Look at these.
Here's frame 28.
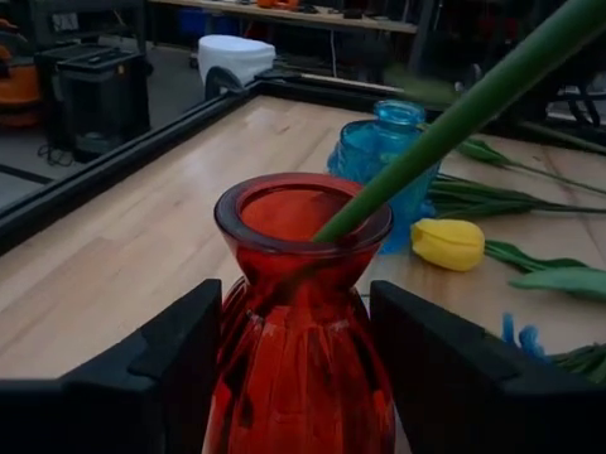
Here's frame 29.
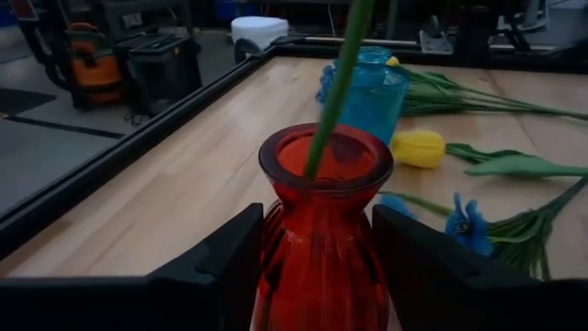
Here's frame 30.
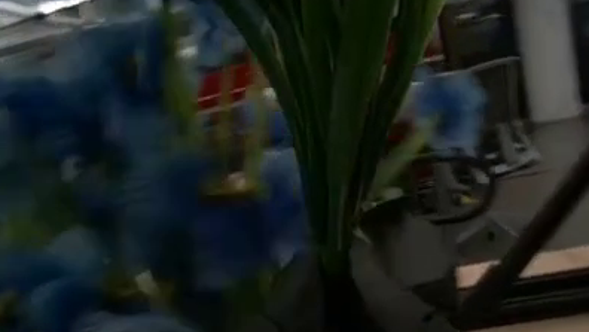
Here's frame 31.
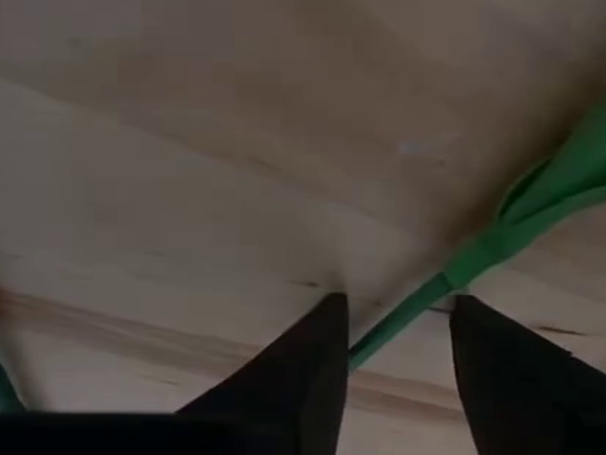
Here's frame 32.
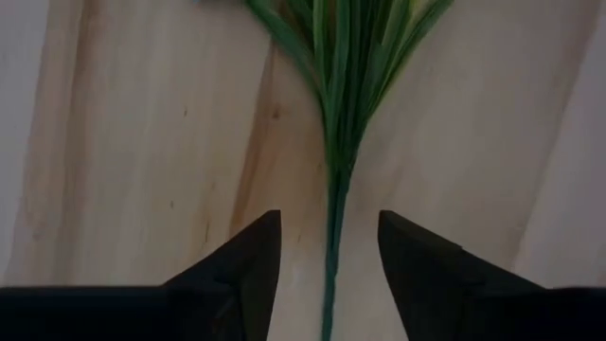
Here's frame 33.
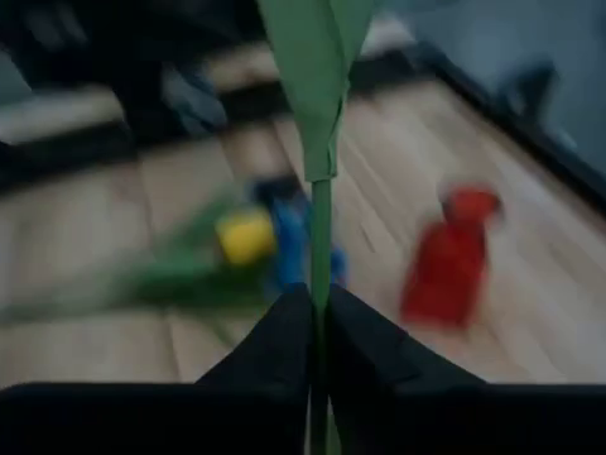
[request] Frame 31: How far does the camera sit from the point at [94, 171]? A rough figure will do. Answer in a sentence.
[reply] I'd say 8 centimetres.
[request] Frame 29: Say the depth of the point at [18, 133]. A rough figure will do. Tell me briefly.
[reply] Close to 214 centimetres.
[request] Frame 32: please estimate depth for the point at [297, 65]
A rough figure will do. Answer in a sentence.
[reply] The depth is 13 centimetres.
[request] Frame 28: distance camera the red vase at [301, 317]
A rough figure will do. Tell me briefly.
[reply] Looks like 9 centimetres.
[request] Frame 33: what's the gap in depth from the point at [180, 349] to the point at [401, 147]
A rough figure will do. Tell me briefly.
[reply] Estimated 15 centimetres.
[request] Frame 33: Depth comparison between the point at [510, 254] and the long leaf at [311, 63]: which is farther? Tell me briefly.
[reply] The point at [510, 254].
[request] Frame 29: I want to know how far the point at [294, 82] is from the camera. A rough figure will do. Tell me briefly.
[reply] About 48 centimetres from the camera.
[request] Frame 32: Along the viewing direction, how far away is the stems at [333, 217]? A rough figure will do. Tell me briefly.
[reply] Somewhere near 14 centimetres.
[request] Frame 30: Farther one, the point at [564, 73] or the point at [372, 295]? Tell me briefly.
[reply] Farther: the point at [564, 73]
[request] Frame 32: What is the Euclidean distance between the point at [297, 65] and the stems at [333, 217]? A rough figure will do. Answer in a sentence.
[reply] It's about 7 centimetres.
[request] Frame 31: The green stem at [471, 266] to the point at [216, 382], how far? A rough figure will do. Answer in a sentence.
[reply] My estimate is 6 centimetres.
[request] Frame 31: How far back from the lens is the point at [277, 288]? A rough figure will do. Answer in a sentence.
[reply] The depth is 10 centimetres.
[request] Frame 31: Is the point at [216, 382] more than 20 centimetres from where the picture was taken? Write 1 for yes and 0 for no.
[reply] 0
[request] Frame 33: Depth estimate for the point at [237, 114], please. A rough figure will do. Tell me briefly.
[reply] Approximately 48 centimetres.
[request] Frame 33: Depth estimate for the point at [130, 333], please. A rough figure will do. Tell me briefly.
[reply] 31 centimetres, roughly.
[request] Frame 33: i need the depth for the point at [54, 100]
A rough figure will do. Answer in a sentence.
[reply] The point at [54, 100] sits about 54 centimetres away.
